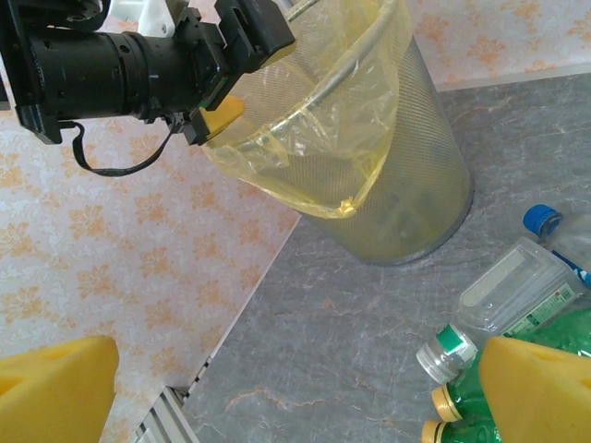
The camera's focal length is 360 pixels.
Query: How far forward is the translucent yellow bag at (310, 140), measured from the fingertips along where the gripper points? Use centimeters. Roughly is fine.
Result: 22 cm
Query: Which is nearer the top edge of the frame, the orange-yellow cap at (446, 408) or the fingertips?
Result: the fingertips
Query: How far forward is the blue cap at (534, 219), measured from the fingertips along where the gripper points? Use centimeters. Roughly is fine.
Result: 27 cm
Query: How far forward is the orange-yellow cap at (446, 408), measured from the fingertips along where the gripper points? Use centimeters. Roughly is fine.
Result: 15 cm
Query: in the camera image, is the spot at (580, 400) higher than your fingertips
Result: no
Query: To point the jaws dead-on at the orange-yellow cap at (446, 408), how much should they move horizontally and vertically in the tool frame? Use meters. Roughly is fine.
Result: 0.13 m to the right / 0.22 m down
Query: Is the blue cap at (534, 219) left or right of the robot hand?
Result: right
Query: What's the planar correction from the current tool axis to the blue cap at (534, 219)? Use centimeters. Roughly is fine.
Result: 24 cm to the right / 9 cm down
